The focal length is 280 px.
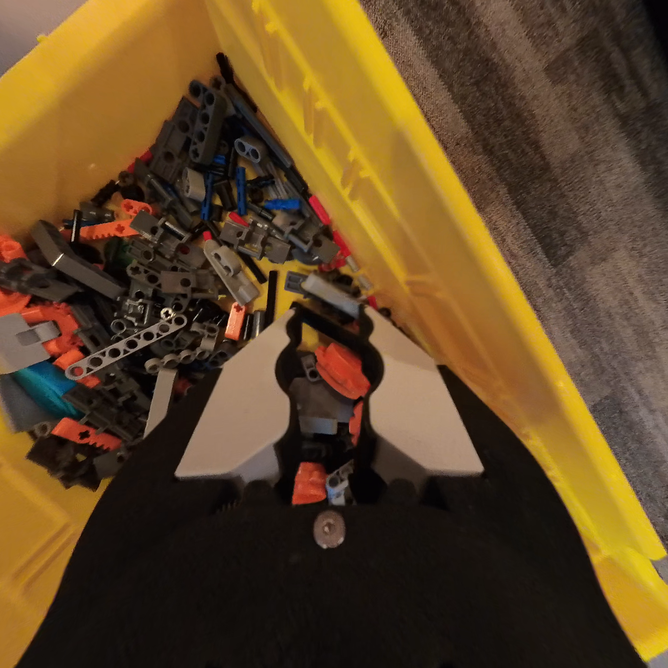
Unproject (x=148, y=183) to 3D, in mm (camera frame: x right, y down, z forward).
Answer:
(-92, -74, 139)

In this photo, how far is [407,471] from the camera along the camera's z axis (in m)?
0.07

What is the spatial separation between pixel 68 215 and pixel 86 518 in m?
0.15

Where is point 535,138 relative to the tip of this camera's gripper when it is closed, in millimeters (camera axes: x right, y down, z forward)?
(587, -554, 660)

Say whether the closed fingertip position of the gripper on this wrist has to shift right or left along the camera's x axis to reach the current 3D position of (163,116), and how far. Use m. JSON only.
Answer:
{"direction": "left", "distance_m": 0.080}

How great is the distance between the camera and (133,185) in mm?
145

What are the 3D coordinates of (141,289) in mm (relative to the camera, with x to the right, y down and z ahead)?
(-102, -24, 149)

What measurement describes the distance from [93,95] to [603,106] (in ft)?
4.11

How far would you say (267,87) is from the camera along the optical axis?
108mm

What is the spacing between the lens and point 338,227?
14.8 centimetres

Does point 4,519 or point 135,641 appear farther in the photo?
point 4,519

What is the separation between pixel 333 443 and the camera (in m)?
0.16

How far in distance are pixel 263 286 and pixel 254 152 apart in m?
0.07

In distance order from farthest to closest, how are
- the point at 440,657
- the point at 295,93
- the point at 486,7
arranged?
the point at 486,7 → the point at 295,93 → the point at 440,657

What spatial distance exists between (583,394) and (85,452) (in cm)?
131.9

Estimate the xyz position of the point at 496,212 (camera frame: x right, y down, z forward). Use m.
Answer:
(0.490, -0.366, 0.846)

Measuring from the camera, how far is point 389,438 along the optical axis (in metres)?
0.07

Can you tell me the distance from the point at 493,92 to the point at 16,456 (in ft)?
3.76

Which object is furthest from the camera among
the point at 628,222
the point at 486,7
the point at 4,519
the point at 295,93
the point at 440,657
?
the point at 628,222

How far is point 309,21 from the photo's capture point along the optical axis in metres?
0.07

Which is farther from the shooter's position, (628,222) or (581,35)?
(628,222)

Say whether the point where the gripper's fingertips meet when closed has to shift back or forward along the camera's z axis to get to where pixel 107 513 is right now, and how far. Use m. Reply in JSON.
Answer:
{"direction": "back", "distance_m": 0.097}

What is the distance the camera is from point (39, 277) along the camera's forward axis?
0.427 ft

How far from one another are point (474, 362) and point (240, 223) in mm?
134

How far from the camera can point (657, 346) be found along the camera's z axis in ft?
3.15

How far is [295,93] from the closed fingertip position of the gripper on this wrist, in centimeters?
9.0

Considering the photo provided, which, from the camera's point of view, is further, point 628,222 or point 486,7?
point 628,222
